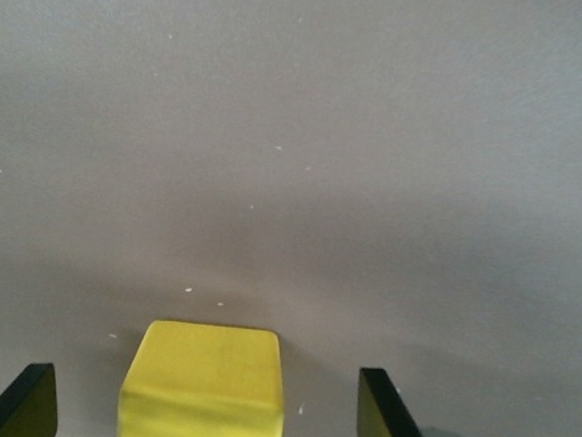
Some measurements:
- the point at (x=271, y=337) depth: 7.7 inches
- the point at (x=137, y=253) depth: 7.4 inches
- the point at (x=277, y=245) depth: 7.5 inches
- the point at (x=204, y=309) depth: 7.7 inches
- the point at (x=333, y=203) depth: 7.4 inches
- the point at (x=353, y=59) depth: 7.0 inches
